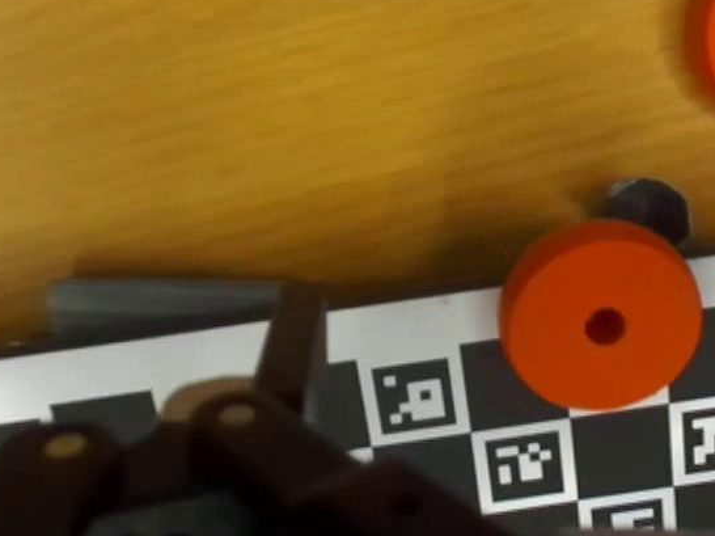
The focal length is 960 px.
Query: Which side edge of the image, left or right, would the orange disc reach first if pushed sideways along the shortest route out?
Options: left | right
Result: right
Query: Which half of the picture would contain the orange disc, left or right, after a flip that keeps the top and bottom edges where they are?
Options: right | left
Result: left
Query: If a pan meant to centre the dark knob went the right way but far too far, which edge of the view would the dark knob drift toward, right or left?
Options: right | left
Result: left
